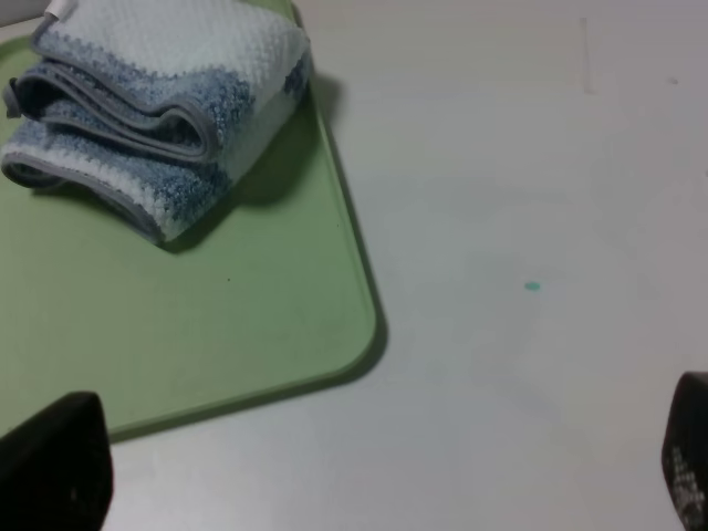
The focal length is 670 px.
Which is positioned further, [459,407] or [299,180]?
[299,180]

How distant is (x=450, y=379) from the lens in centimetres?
37.9

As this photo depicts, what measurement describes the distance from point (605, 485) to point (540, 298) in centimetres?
11.0

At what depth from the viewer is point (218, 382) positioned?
1.285 feet

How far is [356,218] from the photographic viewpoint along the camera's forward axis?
45.0 cm

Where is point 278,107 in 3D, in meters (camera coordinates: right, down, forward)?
(-0.052, -0.107, 0.469)

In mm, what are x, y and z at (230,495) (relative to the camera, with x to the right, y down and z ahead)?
(-65, 123, 357)

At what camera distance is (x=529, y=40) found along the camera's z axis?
52.8cm

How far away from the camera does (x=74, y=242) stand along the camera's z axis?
0.462 meters

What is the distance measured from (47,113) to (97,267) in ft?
0.361

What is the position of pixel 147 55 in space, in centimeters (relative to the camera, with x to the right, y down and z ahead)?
(-13.6, -13.6, 44.9)

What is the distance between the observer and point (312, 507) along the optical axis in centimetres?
34.8

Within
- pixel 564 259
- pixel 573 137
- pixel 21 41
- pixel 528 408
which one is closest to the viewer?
pixel 528 408

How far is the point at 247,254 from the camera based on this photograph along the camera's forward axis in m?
0.440

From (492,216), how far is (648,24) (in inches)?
8.70

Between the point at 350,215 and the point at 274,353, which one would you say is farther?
the point at 350,215

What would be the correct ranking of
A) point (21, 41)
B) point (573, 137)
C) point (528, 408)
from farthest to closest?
point (21, 41) → point (573, 137) → point (528, 408)

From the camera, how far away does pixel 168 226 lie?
1.425ft

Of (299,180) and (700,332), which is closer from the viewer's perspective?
(700,332)

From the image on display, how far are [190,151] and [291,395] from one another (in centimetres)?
16.7

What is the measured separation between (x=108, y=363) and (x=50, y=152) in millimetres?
153

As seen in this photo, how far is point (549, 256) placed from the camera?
1.368 feet

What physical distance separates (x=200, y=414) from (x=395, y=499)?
0.120m
